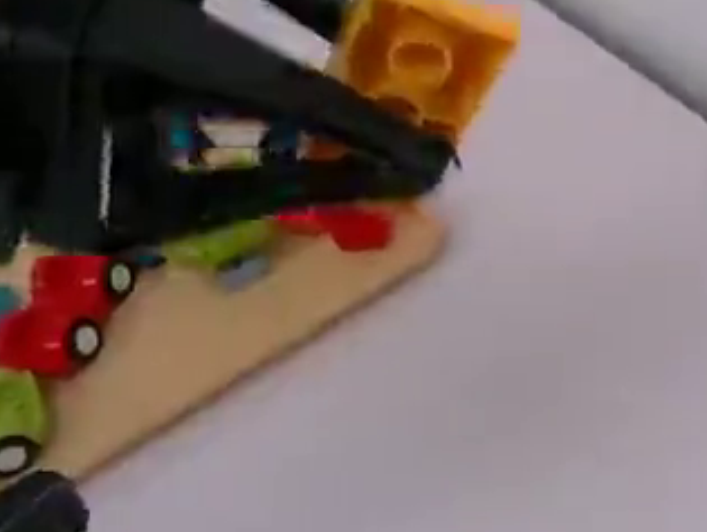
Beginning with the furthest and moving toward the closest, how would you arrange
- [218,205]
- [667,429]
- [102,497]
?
[102,497] > [667,429] > [218,205]

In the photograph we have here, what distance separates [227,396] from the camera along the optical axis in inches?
20.56

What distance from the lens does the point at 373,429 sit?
1.540ft

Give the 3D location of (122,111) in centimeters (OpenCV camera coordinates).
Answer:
(-4.2, -2.9, 17.0)

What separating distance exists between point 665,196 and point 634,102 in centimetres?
9.0

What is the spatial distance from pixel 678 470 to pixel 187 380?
28.4 centimetres

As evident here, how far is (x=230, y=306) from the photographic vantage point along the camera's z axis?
565 mm

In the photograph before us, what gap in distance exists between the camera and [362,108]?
0.184m

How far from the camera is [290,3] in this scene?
0.658 ft

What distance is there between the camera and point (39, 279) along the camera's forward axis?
1.977ft

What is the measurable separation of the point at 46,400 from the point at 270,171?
1.352 feet

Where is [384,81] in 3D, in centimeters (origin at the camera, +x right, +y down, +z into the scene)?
(0.7, -4.0, 18.9)

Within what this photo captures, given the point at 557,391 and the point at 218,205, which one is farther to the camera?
the point at 557,391

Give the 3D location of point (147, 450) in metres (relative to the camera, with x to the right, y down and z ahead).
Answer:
(-0.112, 0.101, 0.519)

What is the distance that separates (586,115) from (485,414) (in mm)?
225

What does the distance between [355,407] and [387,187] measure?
29.6 cm

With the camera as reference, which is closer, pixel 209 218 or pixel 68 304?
pixel 209 218

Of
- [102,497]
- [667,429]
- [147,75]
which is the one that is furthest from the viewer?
[102,497]

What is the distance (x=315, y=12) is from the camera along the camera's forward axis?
201mm

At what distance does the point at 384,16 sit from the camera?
177 millimetres

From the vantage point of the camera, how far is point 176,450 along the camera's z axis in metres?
0.511

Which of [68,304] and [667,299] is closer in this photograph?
[667,299]
